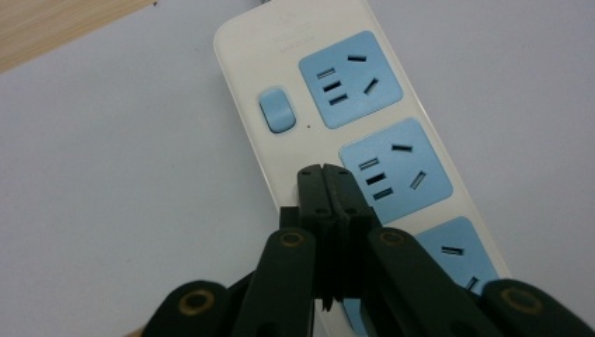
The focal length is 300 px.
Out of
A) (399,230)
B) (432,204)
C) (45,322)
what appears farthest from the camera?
(45,322)

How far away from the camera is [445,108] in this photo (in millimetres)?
148

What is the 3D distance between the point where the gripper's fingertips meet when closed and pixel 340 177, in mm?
21

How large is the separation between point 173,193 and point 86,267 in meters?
0.059

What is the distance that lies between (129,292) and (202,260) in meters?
0.041

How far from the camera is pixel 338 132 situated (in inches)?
4.81

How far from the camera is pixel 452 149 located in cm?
14.5

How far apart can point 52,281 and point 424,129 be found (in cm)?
19.6

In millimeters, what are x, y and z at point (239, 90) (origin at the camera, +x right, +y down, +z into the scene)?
(-24, -33, 131)

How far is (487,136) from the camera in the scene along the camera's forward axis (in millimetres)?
144

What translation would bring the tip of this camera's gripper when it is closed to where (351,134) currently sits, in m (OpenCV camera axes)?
(0.011, -0.020, 0.009)

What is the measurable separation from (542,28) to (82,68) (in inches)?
9.81

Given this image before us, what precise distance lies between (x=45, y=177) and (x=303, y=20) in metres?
0.162

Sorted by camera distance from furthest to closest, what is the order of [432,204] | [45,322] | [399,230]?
[45,322], [432,204], [399,230]

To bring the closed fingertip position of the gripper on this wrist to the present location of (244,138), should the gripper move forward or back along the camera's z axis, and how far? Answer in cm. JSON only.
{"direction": "forward", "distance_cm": 4.5}

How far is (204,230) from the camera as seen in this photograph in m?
0.152

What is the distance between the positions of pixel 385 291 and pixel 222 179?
0.364ft

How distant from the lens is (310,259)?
0.211 ft

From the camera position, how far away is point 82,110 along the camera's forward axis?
0.562 ft

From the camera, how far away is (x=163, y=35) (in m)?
0.173

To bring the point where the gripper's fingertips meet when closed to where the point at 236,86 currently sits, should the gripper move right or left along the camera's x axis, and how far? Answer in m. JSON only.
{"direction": "left", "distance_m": 0.036}

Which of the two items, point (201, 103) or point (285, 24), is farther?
point (201, 103)

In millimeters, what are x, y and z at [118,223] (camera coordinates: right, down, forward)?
(-93, 29, 158)

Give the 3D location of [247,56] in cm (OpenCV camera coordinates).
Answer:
(-2.1, -4.9, 13.3)

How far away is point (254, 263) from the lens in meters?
0.147

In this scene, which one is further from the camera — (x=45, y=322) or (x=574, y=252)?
(x=45, y=322)

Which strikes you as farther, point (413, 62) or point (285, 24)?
point (413, 62)
